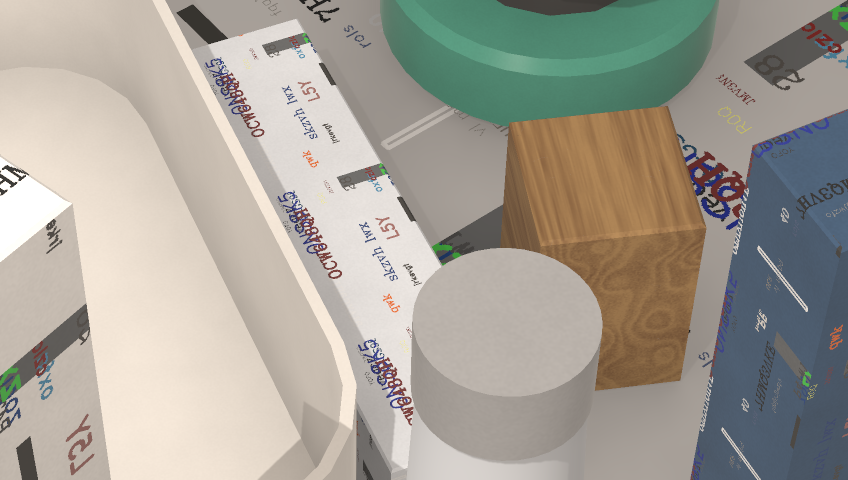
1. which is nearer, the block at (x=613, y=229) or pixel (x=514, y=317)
pixel (x=514, y=317)
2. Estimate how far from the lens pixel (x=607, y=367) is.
730 millimeters
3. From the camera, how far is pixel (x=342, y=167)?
746 millimeters
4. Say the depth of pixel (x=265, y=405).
729 millimeters
